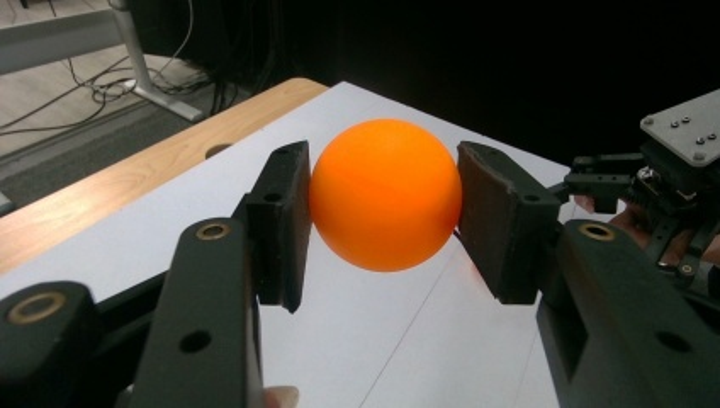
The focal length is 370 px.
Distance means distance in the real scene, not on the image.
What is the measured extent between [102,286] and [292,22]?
142.1cm

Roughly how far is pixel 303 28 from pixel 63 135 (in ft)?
3.696

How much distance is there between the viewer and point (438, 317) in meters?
0.314

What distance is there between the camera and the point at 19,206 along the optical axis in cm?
124.4

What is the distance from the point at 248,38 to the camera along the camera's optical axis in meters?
1.687

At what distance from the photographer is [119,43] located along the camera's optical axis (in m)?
1.681

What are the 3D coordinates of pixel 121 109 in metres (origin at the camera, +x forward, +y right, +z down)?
(1.757, -1.145, -0.455)

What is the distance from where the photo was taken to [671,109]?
26.3cm

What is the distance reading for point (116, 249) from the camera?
1.085 feet

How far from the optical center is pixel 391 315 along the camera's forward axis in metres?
0.311

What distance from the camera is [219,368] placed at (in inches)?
1.84

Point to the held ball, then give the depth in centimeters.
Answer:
(386, 194), 9.1 centimeters

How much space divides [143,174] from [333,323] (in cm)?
31.1

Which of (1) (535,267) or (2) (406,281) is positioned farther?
(2) (406,281)

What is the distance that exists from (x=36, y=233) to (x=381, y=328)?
0.353 meters

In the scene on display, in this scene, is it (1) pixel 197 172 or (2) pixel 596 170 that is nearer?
(2) pixel 596 170

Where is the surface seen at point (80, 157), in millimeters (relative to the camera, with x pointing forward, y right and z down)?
(1468, -1122, -189)

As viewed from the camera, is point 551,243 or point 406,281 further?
point 406,281
